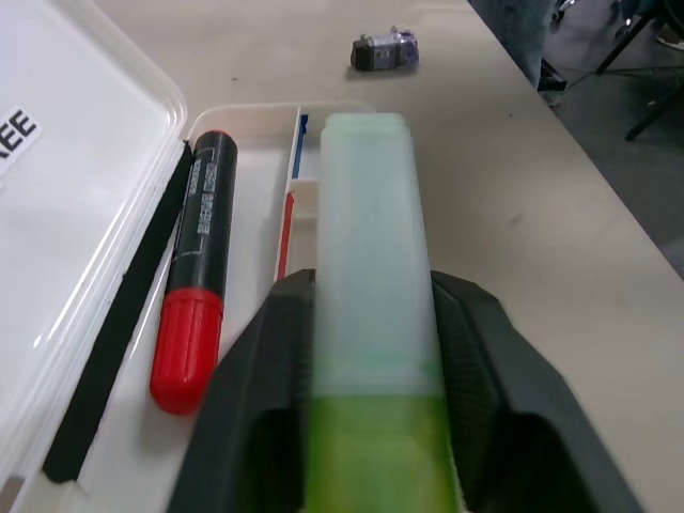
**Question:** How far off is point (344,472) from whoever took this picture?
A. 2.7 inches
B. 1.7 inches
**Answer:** A.

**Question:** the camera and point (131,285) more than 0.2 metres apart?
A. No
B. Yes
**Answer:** A.

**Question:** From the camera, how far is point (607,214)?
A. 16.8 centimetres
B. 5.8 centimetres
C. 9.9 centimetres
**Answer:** A.

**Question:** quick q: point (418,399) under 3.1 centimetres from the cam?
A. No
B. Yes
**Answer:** A.

